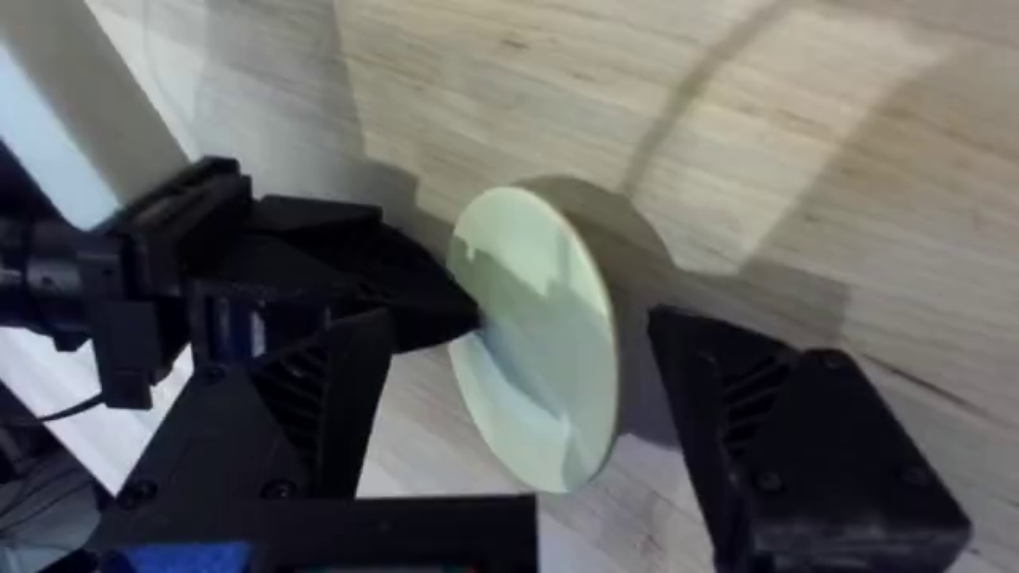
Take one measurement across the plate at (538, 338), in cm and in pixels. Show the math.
Actual span: about 11.4 cm
Edges: (519, 187), (546, 490)
Apparent span = sqrt((546 - 519)^2 + (490 - 187)^2) = 304 px
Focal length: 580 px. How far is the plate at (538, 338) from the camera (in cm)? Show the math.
Depth = focal length * actual span / apparent span = 580 * 11.4 / 304 = 21.8 cm
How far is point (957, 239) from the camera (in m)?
0.163
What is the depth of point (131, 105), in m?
0.211
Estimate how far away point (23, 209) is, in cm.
20.4
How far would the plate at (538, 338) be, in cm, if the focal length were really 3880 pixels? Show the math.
Depth = focal length * actual span / apparent span = 3880 * 11.4 / 304 = 145.5 cm
